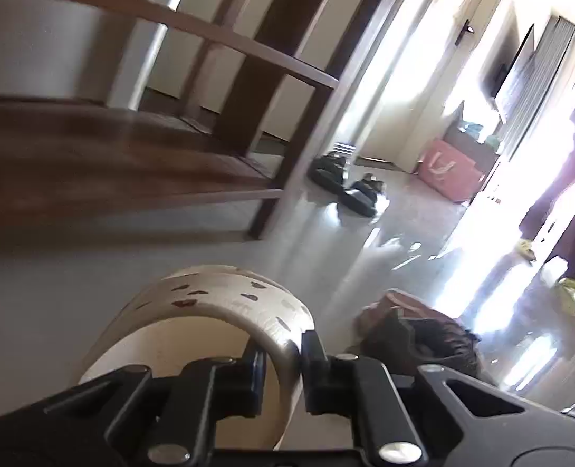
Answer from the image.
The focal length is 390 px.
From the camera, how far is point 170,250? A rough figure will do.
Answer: Around 53cm.
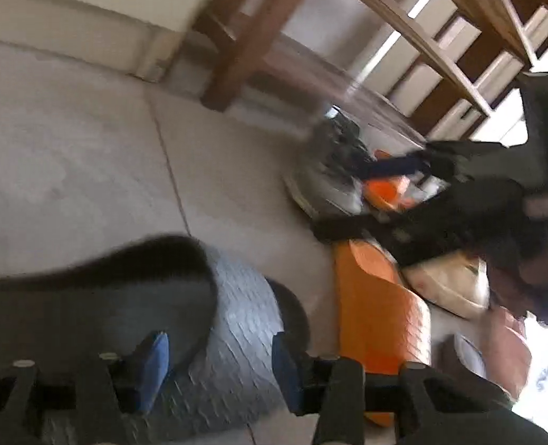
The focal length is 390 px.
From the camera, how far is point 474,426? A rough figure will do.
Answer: Around 6cm.
